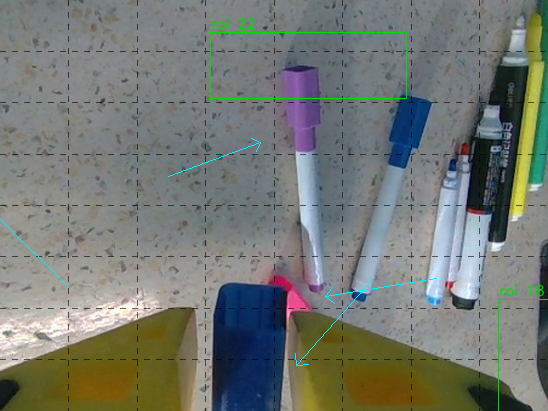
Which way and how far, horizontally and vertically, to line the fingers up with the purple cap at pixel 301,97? right by 0.023 meters, up by 0.009 meters
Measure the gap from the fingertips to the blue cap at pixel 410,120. 0.168 meters
